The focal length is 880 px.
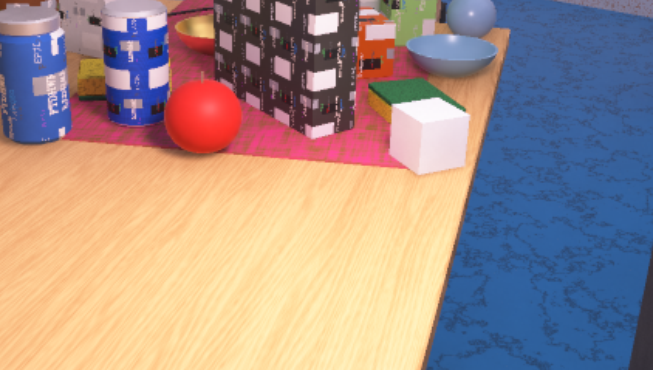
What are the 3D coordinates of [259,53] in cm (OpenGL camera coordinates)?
(-7.1, 13.9, -91.7)

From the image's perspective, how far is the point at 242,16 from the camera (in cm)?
92.8

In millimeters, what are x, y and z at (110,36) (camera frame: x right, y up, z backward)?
(-213, 146, -846)

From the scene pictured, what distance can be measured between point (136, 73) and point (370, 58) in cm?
30.5

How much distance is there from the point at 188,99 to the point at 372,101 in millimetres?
236

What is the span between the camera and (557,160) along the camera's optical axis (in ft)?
9.021

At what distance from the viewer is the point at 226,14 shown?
95.3cm

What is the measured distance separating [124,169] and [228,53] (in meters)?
0.228

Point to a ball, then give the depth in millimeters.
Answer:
(471, 14), 1177 millimeters

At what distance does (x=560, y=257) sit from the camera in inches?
87.02

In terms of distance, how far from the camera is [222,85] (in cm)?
81.8

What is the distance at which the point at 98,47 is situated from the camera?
1.087 m

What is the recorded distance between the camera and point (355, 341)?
1.901ft

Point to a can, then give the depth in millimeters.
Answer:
[135, 61], 852 millimeters

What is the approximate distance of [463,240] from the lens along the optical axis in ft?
7.438
